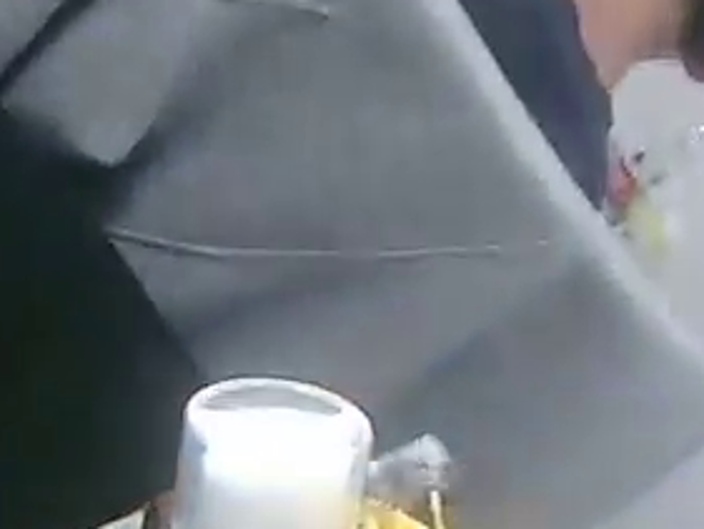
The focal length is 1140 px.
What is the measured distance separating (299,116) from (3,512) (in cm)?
29.0

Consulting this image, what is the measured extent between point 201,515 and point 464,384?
22.62 inches

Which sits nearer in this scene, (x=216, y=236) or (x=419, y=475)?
(x=419, y=475)

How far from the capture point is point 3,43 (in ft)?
1.907

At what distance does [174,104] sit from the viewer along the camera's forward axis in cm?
60.2

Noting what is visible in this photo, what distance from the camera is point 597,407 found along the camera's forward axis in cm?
69.8

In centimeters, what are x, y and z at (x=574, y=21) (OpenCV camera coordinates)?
(13.0, -14.1, 68.9)

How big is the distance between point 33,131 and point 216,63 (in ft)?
0.335

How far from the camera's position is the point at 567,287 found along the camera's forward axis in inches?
25.64

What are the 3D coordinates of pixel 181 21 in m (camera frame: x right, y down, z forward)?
(-0.085, -0.121, 0.578)

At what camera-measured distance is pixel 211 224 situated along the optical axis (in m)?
0.632

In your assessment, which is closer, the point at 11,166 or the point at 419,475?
the point at 419,475

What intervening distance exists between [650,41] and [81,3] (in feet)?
1.110

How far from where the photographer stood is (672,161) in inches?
80.70

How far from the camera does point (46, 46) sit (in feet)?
1.936

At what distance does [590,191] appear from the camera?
27.59 inches

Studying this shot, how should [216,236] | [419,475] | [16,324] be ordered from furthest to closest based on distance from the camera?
[216,236], [16,324], [419,475]

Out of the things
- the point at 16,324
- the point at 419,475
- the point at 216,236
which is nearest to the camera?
the point at 419,475

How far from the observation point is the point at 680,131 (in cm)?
206.0

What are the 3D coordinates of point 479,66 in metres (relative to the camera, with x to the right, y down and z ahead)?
(0.065, -0.100, 0.595)

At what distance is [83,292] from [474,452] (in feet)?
1.017

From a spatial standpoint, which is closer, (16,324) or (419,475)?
(419,475)

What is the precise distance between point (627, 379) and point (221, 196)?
269 millimetres
